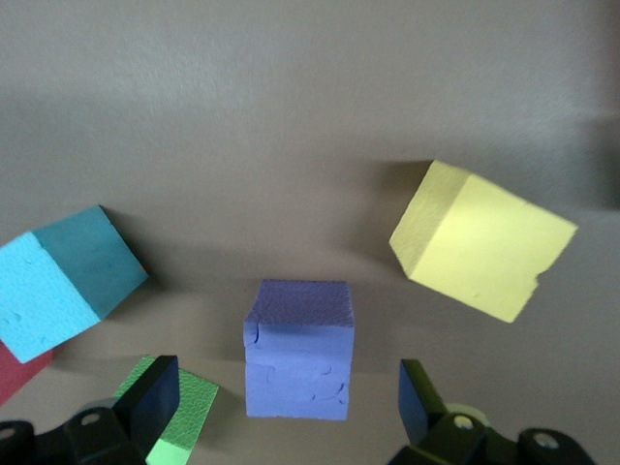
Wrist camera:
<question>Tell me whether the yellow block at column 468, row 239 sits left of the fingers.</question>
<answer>No</answer>
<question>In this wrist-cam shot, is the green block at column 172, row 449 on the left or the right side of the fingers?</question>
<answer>left</answer>
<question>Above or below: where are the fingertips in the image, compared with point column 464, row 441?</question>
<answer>Above</answer>
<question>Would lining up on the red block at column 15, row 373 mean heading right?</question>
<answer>No</answer>
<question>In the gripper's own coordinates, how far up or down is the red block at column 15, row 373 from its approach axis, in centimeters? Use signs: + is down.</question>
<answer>3.5</answer>
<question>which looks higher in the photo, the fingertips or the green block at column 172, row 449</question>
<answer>The fingertips</answer>
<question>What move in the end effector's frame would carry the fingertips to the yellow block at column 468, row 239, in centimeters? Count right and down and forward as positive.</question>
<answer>8.7, -5.9, 2.5</answer>
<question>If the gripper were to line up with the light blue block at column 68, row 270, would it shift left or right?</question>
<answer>left</answer>
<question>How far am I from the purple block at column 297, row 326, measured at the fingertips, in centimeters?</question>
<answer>4.0</answer>
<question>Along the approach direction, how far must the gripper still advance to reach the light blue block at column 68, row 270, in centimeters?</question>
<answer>3.7</answer>
